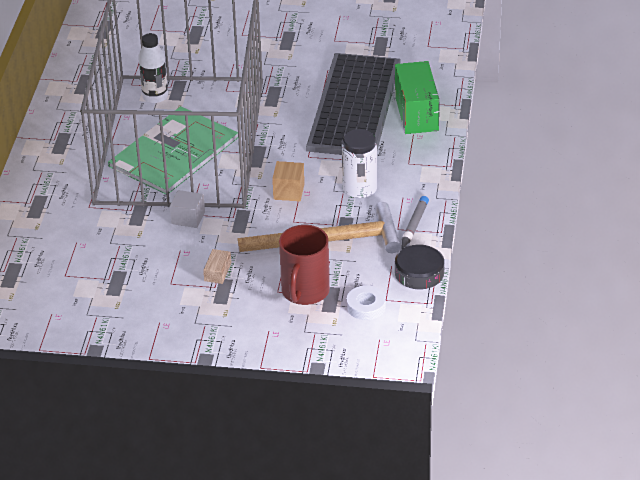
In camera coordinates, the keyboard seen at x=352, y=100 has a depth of 3.8 meters.
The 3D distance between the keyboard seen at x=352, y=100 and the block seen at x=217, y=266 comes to 0.5 meters.
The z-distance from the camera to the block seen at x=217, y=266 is 3.4 meters.
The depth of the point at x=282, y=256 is 3.4 meters.
